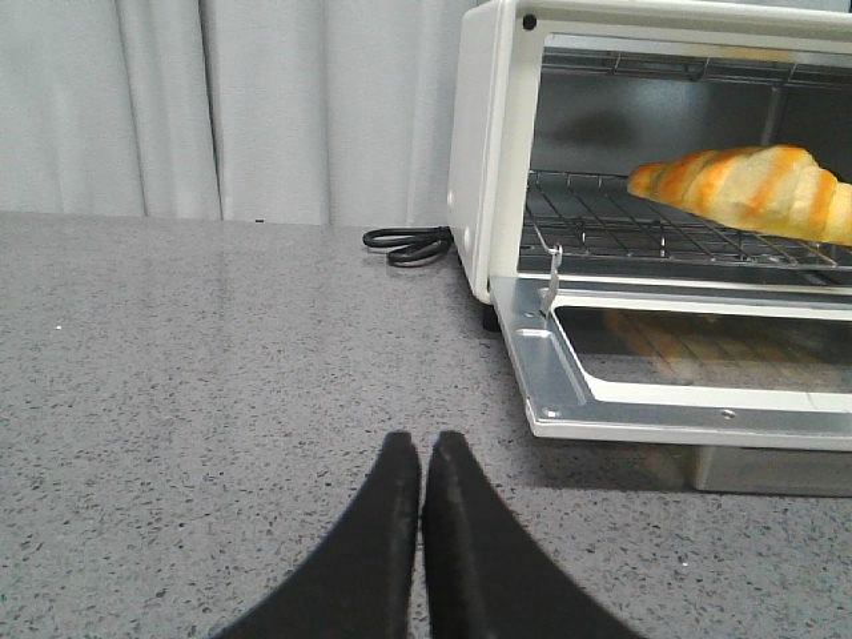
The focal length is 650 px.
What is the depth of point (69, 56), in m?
0.586
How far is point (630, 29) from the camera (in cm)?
35.7
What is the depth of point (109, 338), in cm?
38.8
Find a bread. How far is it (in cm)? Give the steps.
Position in the image: (764, 189)
Edge pixels: (737, 227), (749, 147)
Size in the image = √((749 - 737)² + (227 - 147)²) = 81 px
Physical size ≈ 5.3 cm
Depth = focal length × physical size / size in the image = 650 × 5.3 / 81 = 42.5 cm
